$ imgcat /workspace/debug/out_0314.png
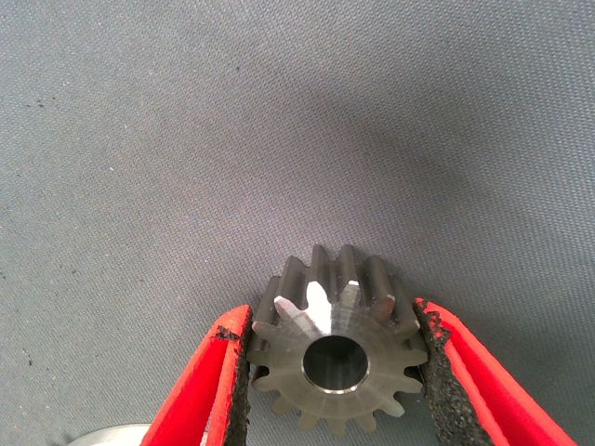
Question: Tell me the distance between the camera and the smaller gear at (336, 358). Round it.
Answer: 9 cm

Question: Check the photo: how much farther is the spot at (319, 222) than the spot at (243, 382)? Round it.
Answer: 2 cm

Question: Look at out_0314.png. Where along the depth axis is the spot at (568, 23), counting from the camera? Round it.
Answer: 8 cm

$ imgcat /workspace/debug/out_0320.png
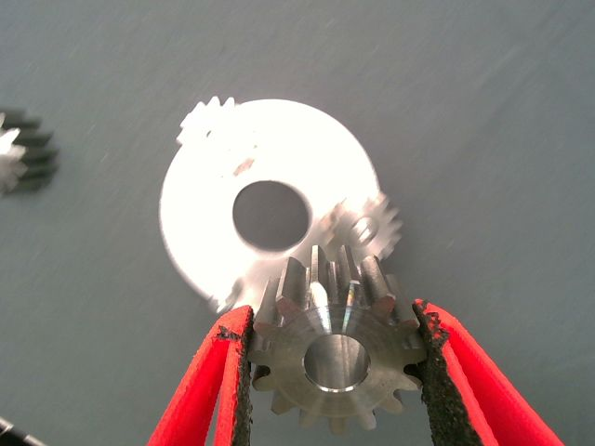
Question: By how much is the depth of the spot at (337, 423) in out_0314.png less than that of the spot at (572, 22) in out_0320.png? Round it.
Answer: 13 cm

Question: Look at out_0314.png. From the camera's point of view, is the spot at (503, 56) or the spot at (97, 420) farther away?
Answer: the spot at (97, 420)

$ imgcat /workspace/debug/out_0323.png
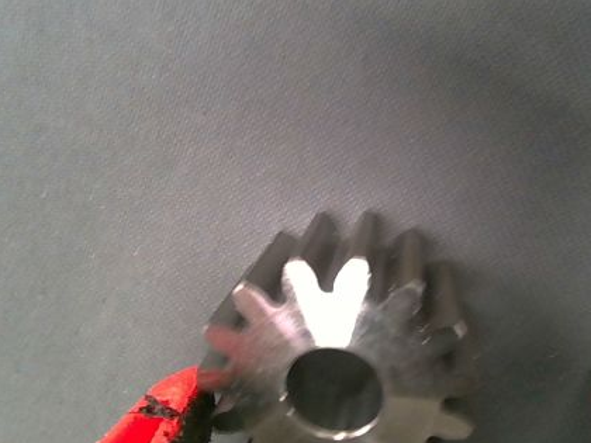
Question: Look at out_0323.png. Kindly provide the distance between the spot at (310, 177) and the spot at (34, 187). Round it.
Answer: 5 cm

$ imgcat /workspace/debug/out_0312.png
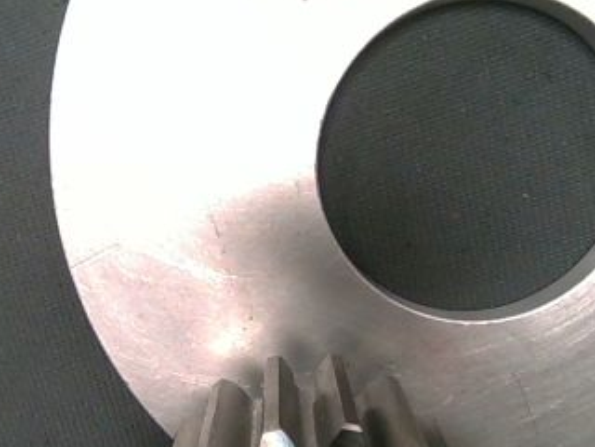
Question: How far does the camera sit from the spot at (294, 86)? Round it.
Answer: 12 cm

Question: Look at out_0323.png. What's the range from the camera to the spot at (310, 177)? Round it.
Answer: 9 cm

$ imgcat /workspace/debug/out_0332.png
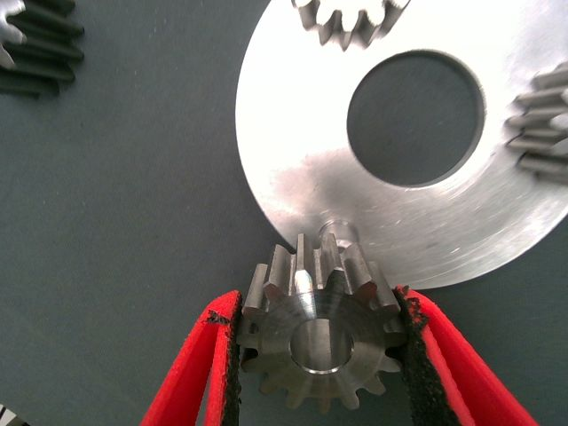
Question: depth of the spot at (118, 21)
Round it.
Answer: 14 cm

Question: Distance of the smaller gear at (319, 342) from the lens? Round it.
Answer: 9 cm

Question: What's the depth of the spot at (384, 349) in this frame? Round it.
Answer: 8 cm

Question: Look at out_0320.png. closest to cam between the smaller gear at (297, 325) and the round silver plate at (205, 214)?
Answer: the smaller gear

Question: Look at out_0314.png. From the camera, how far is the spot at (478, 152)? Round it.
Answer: 9 cm

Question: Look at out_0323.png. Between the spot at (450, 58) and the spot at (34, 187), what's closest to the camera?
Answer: the spot at (450, 58)

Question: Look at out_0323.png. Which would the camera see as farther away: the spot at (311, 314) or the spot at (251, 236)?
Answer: the spot at (251, 236)

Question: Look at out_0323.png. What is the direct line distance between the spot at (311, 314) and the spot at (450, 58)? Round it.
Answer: 5 cm

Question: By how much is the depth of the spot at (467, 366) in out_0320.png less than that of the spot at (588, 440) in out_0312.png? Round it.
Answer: 5 cm

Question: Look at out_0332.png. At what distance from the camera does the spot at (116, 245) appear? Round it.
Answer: 16 cm

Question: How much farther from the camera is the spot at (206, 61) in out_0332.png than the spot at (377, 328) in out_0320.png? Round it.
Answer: 6 cm

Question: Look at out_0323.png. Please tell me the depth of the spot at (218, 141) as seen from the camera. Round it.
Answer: 10 cm

